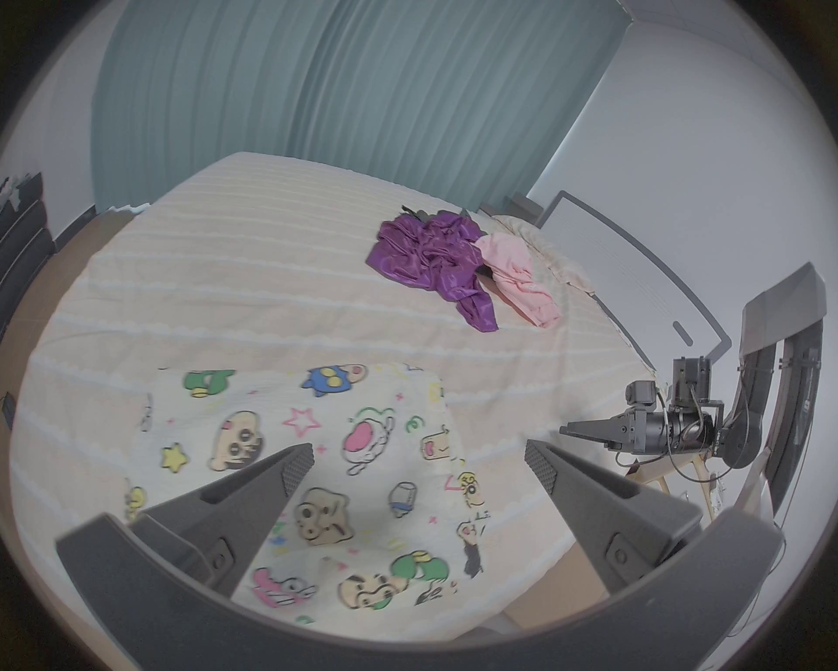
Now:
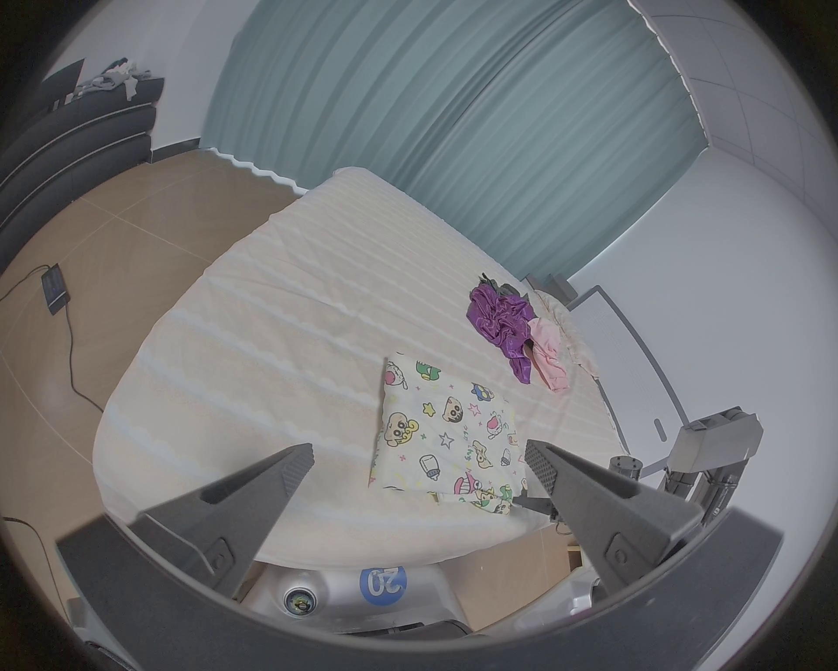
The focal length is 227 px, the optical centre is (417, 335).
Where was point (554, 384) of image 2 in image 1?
[540, 317]
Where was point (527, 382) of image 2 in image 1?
[492, 328]
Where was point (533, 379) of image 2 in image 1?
[503, 321]
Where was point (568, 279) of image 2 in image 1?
[528, 195]
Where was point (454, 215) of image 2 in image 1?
[370, 164]
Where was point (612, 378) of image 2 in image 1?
[610, 288]
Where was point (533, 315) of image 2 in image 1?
[480, 232]
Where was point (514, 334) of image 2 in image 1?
[455, 265]
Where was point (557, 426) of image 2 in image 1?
[558, 378]
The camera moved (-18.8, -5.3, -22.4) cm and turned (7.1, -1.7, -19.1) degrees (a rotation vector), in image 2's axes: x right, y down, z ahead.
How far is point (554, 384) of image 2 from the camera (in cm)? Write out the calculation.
In image 1: (540, 317)
Lens distortion: too large to triangulate
Depth by eye ≈ 73.4 cm
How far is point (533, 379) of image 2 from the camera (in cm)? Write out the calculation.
In image 1: (503, 321)
Lens distortion: too large to triangulate
Depth by eye ≈ 69.6 cm
